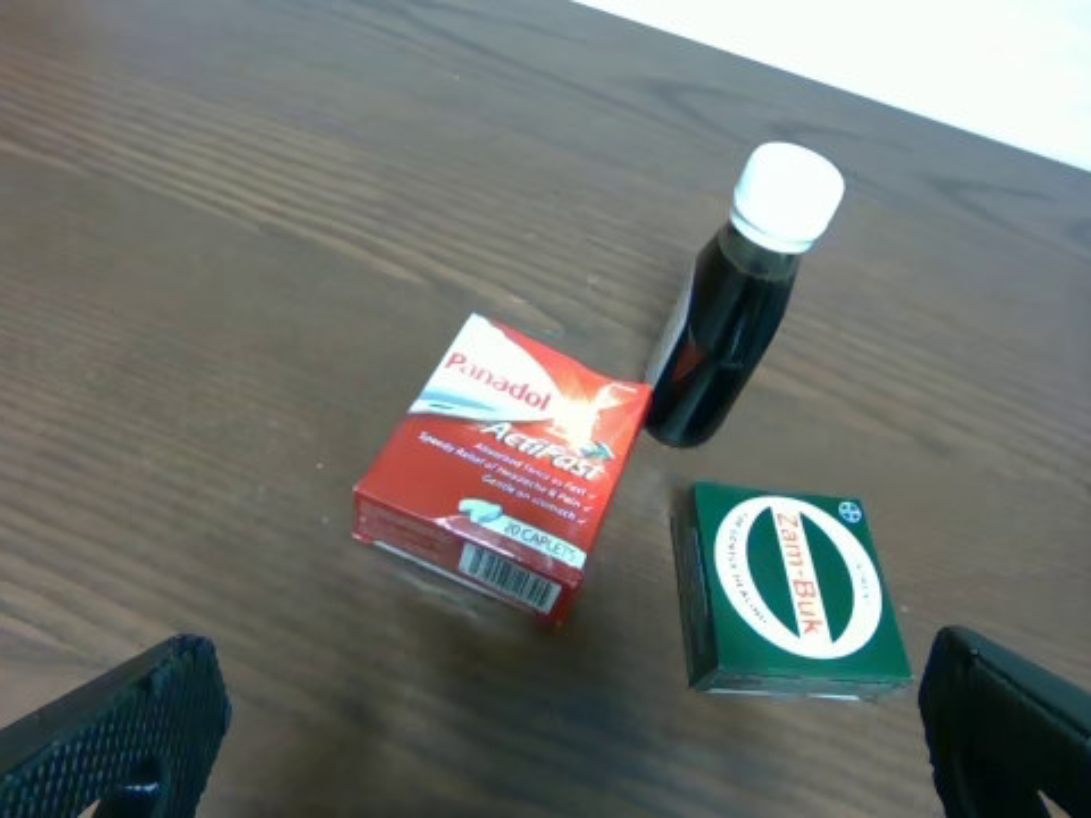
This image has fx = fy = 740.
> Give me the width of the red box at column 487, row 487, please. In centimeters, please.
6.9 cm
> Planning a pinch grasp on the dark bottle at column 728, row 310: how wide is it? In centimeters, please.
3.2 cm
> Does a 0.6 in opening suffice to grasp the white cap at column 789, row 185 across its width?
no
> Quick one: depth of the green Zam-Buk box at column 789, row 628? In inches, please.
8.7 in
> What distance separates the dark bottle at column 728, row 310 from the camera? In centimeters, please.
24.1 cm
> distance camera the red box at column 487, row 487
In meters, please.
0.223 m
